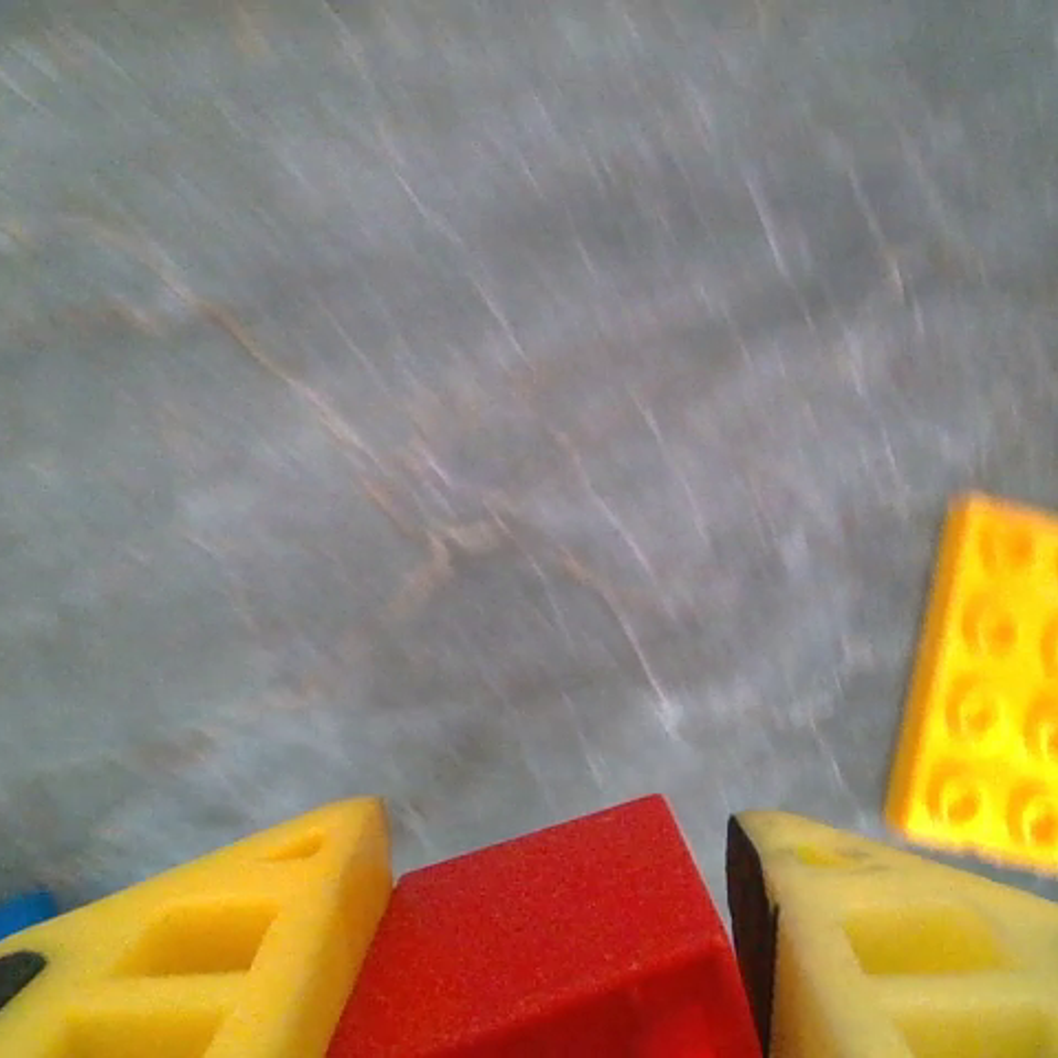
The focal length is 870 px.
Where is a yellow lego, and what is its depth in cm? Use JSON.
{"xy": [986, 772], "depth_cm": 15.8}
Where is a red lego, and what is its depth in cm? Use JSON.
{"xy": [565, 942], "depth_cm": 7.2}
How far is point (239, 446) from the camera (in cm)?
15.9
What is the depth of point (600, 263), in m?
0.168
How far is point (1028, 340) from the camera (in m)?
0.176
